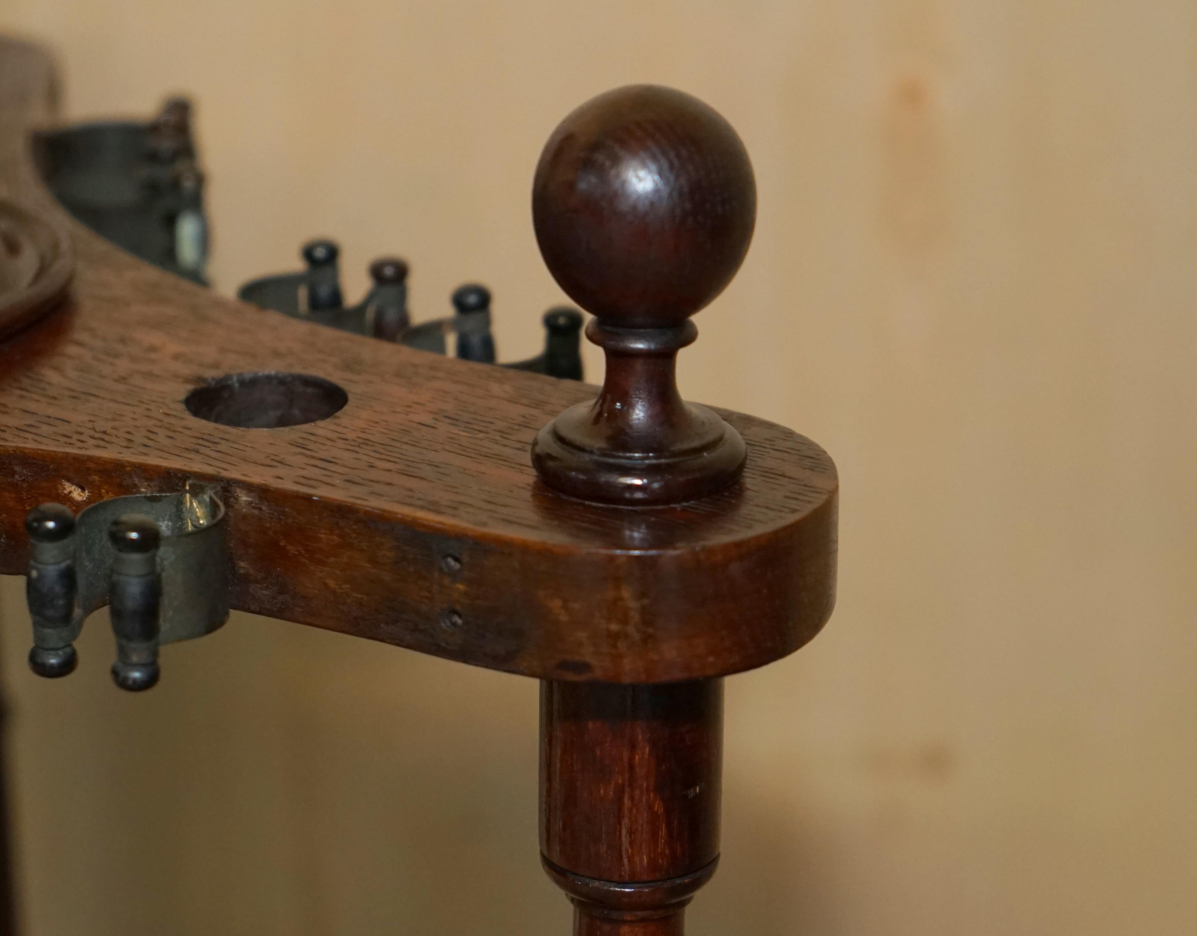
[request] Check whether the width of the metal bracket at pixel x=103, y=572 is under 0.02 metres. Yes or no?
[reply] No
[request] Of the drilled round hole in wood at pixel x=266, y=400 and the metal bracket at pixel x=103, y=572, which one is farther from the camera?
[reply] Comparing the drilled round hole in wood at pixel x=266, y=400 and the metal bracket at pixel x=103, y=572, the more distant object is the drilled round hole in wood.
[request] Compute the depth of the black turned peg at pixel x=641, y=286 in camera coordinates.
[reply] The photo places the black turned peg at pixel x=641, y=286 at a depth of 0.495 metres.
